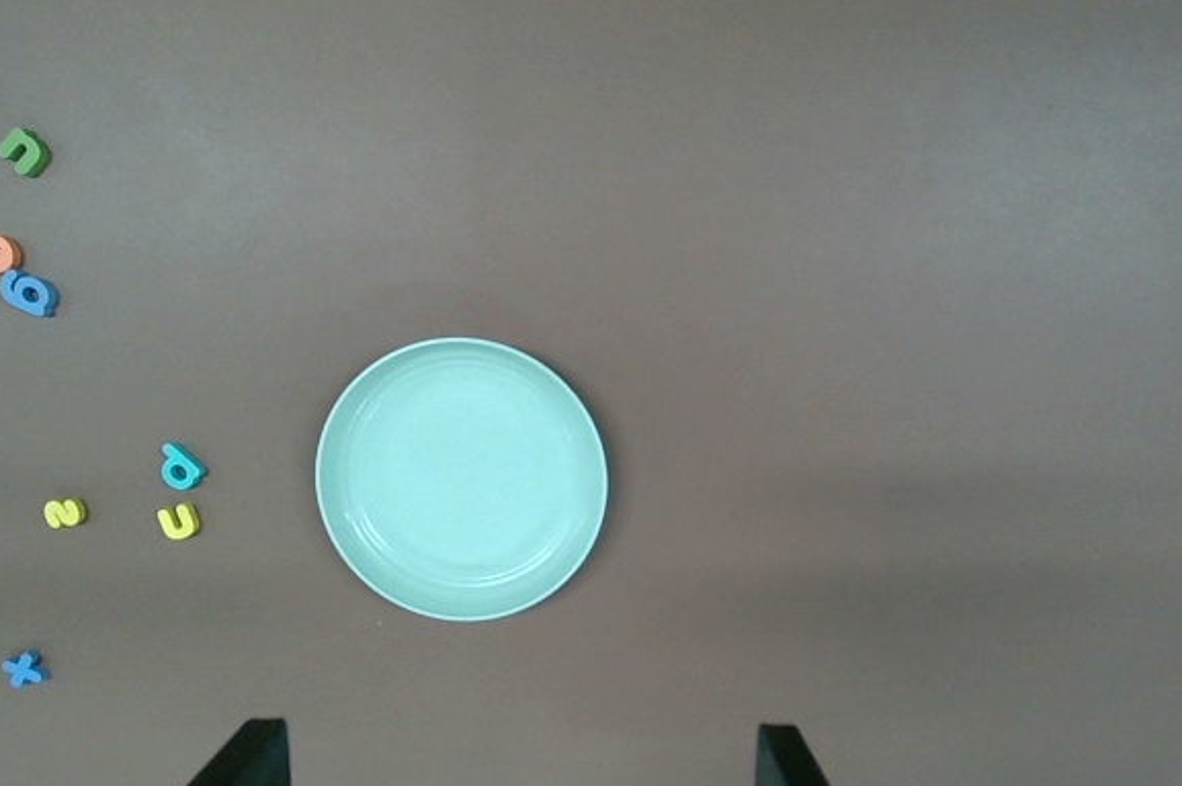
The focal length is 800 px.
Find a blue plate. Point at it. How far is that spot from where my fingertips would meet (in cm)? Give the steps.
Where the fingertips would meet: pixel (530, 742), depth ≈ 16.4 cm
Blue plate: pixel (461, 479), depth ≈ 55.9 cm
Ahead = object depth − fingertip depth = 55.9 − 16.4 = 39.5 cm
Right of the fingertips ≈ -7.4 cm
Down from the fingertips ≈ -4.1 cm
Straight-line distance = √(ahead² + right² + down²) = √(39.5² + (-7.4)² + (-4.1)²) = 40.4 cm
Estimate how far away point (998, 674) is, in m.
0.593
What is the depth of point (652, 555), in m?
0.576
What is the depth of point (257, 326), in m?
0.546
